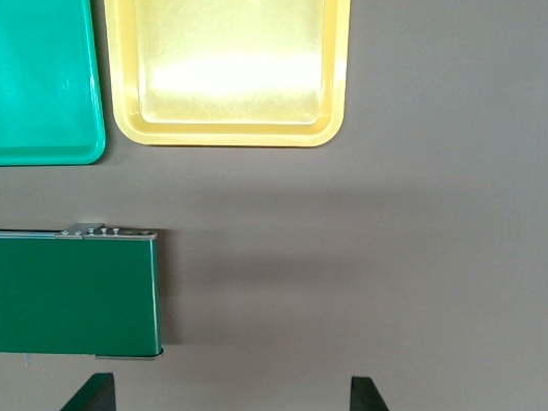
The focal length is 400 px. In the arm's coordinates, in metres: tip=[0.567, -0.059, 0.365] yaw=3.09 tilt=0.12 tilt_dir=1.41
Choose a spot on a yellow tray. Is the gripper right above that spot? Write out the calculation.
Yellow tray: pixel (229, 62)
Going straight down, the gripper lands at: (255, 219)
Gap right in the picture ≈ -0.028 m
Gap up in the picture ≈ 0.188 m
Picture right, in the arm's axes = (cos(yaw), sin(yaw)) = (cos(3.09), sin(3.09)) = (-0.999, 0.052)
Picture up, in the arm's axes = (-sin(yaw), cos(yaw)) = (-0.052, -0.999)
Move = gap right * picture right + gap up * picture up = -0.028 * (-0.999, 0.052) + 0.188 * (-0.052, -0.999) = (0.018, -0.189) m
New position = tip + move = (0.567, -0.059) + (0.018, -0.189) = (0.585, -0.248) m
Length of the move = sqrt(0.018^2 + (-0.189)^2) = 0.190 m
Lined up (within 0.02 m)? 0.190 >= 0.02, so no
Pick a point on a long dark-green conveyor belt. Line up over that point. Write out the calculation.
Long dark-green conveyor belt: pixel (32, 290)
Going straight down, the gripper lands at: (255, 219)
Gap right in the picture ≈ -0.265 m
Gap up in the picture ≈ -0.072 m
Picture right, in the arm's axes = (cos(yaw), sin(yaw)) = (cos(3.09), sin(3.09)) = (-0.999, 0.052)
Picture up, in the arm's axes = (-sin(yaw), cos(yaw)) = (-0.052, -0.999)
Move = gap right * picture right + gap up * picture up = -0.265 * (-0.999, 0.052) + (-0.072) * (-0.052, -0.999) = (0.268, 0.058) m
New position = tip + move = (0.567, -0.059) + (0.268, 0.058) = (0.835, -0.001) m
Length of the move = sqrt(0.268^2 + 0.058^2) = 0.274 m
Already lined up (within 0.02 m)? 0.274 >= 0.02, so no
